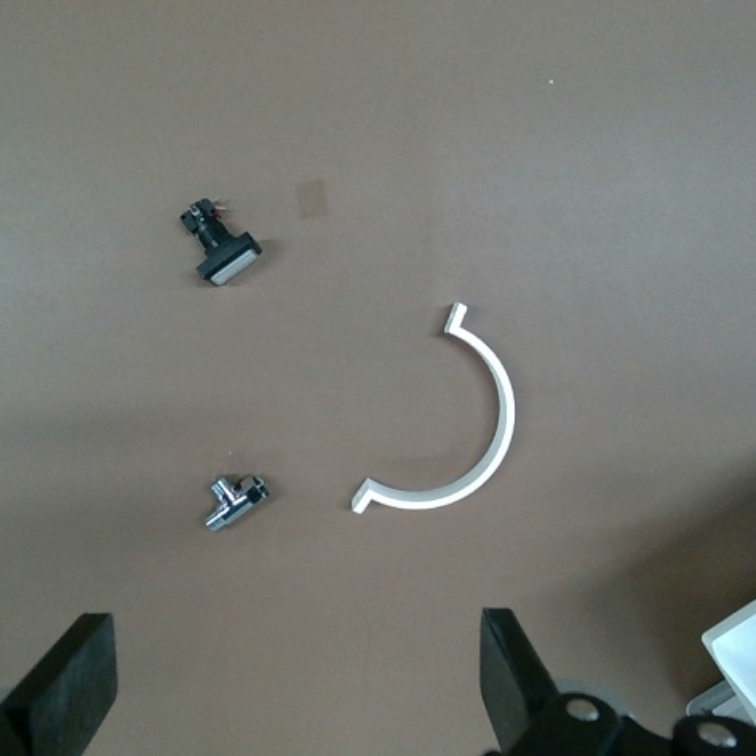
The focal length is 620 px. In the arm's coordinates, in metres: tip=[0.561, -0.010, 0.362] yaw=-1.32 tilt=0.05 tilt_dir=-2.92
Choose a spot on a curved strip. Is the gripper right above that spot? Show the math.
Curved strip: pixel (373, 491)
Spot straight below the gripper: (329, 403)
Gap right in the image ≈ 0.036 m
Gap up in the image ≈ -0.074 m
Image right, in the arm's axes = (cos(yaw), sin(yaw)) = (cos(-1.32), sin(-1.32)) = (0.248, -0.969)
Image up, in the arm's axes = (-sin(yaw), cos(yaw)) = (0.969, 0.248)
Move = gap right · image right + gap up · image up = 0.036 · (0.248, -0.969) + (-0.074) · (0.969, 0.248) = (-0.063, -0.053) m
New position = tip + move = (0.561, -0.010) + (-0.063, -0.053) = (0.498, -0.063) m
Distance to move = √((-0.063)² + (-0.053)²) = 0.082 m
Lined up (within 0.02 m)? 0.082 ≥ 0.02, so no
